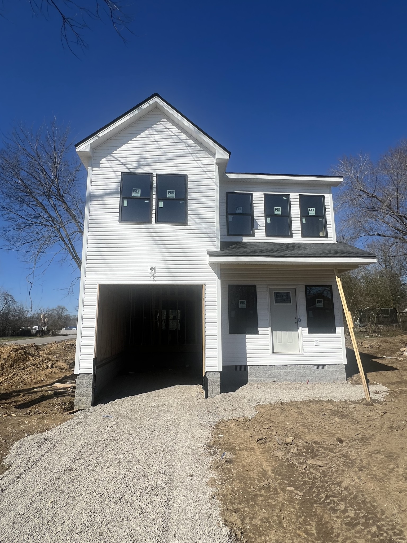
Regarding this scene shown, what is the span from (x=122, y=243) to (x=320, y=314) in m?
6.14

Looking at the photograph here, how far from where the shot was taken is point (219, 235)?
862 cm

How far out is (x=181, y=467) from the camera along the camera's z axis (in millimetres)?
4004

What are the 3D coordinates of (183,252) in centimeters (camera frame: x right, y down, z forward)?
(-54, -49, 771)

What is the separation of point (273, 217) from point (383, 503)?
7.74m

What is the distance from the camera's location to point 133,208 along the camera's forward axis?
7.90 meters

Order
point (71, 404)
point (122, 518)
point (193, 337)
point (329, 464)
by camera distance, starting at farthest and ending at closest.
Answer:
point (193, 337), point (71, 404), point (329, 464), point (122, 518)

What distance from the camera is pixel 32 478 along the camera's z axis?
3.76 metres

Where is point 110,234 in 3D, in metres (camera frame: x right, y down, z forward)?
(-2.42, -0.96, 7.60)

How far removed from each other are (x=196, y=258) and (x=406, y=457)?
556 cm

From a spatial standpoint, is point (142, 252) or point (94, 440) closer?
point (94, 440)

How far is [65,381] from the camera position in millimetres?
8766

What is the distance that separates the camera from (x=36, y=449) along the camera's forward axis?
183 inches

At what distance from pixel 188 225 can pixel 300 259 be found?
3.13 meters

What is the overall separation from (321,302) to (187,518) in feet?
23.6

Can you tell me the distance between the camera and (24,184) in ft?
42.0

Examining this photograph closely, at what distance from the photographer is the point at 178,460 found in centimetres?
419

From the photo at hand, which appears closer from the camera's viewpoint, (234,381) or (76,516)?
(76,516)

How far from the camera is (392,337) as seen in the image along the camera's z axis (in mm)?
17547

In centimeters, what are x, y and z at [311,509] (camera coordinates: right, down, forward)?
(112, 248, 304)

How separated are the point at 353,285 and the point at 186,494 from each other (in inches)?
825

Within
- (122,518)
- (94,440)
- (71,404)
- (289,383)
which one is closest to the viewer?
(122,518)

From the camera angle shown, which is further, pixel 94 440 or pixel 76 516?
pixel 94 440
